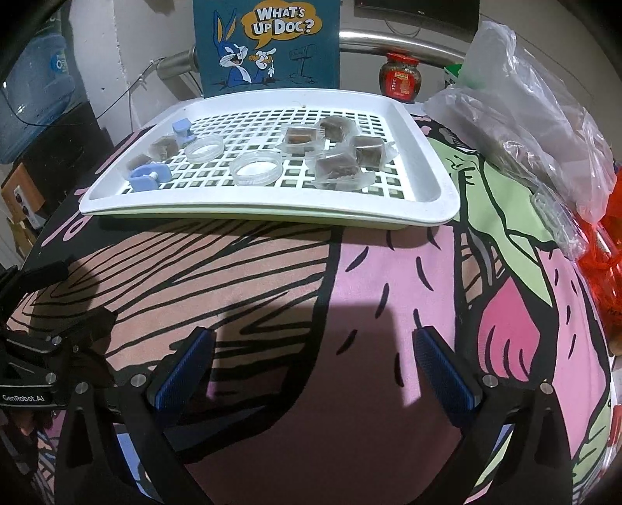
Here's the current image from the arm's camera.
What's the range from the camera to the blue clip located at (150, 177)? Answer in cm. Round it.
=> The blue clip located at (150, 177) sits about 16 centimetres away.
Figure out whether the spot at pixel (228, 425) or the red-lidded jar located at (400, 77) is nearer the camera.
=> The spot at pixel (228, 425) is closer.
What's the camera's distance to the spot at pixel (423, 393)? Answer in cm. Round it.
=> The depth is 9 centimetres.
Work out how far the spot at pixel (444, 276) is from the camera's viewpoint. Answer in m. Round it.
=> 0.13 metres.
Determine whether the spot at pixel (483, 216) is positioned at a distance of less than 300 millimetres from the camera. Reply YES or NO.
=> YES.
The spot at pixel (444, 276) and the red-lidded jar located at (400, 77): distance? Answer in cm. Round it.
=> 41 centimetres or so.
